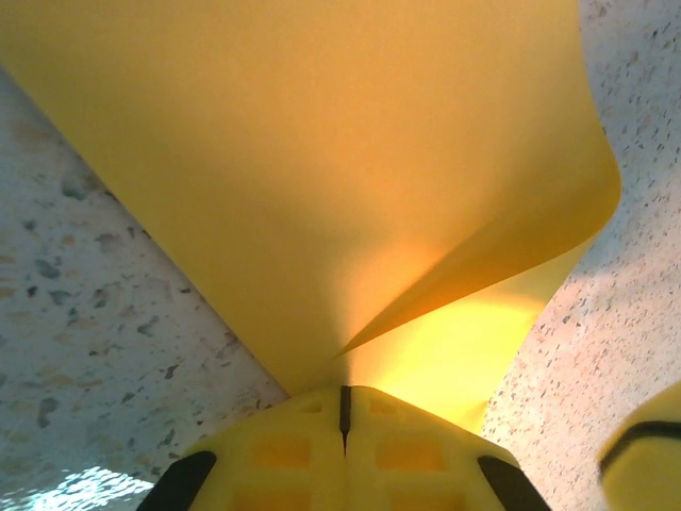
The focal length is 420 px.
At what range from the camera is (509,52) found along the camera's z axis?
80 millimetres

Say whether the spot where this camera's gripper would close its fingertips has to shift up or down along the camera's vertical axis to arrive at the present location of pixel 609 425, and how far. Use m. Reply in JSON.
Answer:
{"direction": "down", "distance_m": 0.061}

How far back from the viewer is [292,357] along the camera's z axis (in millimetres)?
81

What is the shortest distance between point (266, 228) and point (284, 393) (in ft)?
0.12

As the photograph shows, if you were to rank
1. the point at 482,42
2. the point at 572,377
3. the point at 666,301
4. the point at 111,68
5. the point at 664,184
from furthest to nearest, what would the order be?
1. the point at 666,301
2. the point at 572,377
3. the point at 664,184
4. the point at 482,42
5. the point at 111,68

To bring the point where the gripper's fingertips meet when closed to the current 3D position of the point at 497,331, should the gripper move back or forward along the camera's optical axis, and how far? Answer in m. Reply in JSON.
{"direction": "forward", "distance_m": 0.025}

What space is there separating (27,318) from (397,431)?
0.189 feet

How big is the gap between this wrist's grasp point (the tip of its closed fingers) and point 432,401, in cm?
3.2

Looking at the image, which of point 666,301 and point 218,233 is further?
point 666,301

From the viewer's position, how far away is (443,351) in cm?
10.6

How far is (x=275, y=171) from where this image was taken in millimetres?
64

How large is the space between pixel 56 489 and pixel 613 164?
0.15m

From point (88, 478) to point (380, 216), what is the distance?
67mm

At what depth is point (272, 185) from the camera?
0.07 m

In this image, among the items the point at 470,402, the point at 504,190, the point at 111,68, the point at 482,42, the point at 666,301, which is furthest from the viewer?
the point at 666,301

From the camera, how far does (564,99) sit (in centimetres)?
9.5

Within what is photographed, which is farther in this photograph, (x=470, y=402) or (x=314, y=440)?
(x=470, y=402)

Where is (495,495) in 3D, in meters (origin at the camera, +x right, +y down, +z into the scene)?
(0.020, 0.031, 0.053)

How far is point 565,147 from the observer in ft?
0.34

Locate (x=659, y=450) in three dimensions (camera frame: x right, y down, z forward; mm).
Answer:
(50, 31, 65)

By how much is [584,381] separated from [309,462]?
6.45 inches

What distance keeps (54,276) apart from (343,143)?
4.6 cm

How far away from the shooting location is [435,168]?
0.08 meters

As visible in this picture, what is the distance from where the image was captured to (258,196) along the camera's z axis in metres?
0.06

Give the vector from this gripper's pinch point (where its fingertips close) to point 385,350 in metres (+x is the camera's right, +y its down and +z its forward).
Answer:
(0.009, -0.012, 0.001)

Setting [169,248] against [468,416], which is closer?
[169,248]

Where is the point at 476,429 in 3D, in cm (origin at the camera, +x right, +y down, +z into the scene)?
(4.5, 5.8, 13.7)
